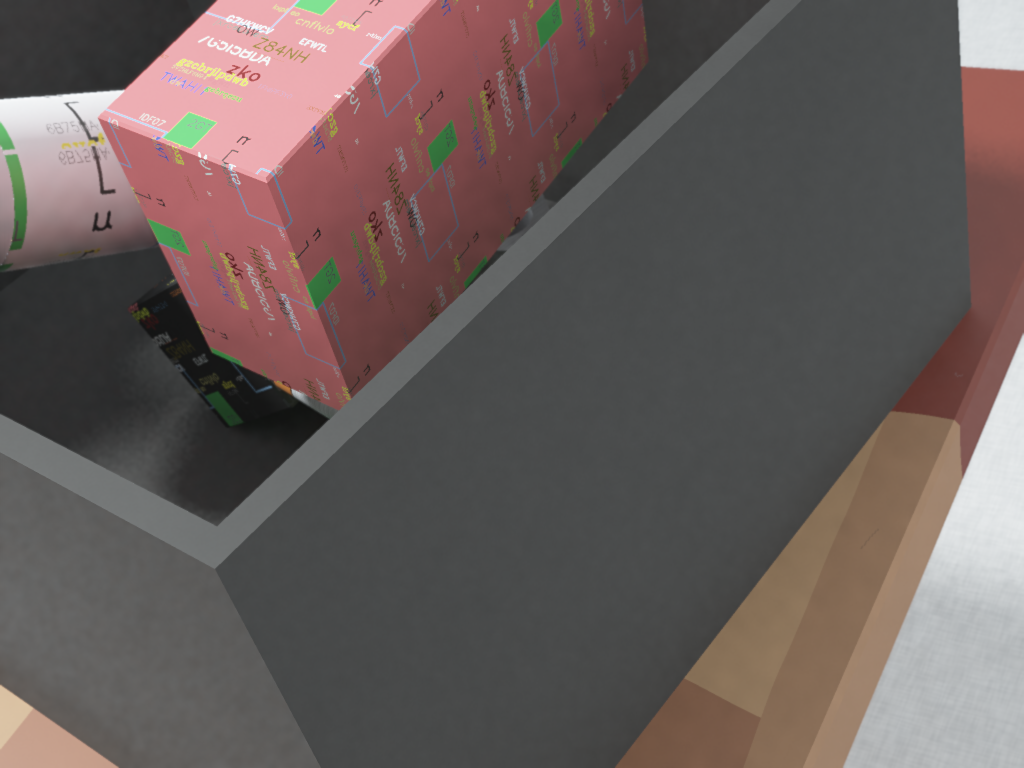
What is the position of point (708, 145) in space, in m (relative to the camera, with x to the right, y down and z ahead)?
(0.049, -0.060, 0.388)

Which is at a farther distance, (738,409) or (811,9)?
(738,409)

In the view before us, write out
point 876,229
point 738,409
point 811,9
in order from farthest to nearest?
point 876,229, point 738,409, point 811,9

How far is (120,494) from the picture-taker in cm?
31.8

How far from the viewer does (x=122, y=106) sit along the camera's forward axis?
15.55 inches

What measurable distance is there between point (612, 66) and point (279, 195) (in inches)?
6.38

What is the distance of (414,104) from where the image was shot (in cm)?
41.1

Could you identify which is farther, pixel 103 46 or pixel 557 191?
pixel 103 46

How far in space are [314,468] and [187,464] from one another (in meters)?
0.28

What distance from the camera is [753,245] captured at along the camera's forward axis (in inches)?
16.52

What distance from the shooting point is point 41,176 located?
0.53m

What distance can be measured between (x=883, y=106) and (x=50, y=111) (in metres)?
0.29

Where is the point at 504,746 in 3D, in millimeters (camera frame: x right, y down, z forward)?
(-2, 92, 395)

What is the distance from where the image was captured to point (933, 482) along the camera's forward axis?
1.635ft

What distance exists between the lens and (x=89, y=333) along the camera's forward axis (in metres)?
0.66

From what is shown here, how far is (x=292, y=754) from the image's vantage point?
34.6cm

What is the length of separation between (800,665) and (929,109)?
175 millimetres
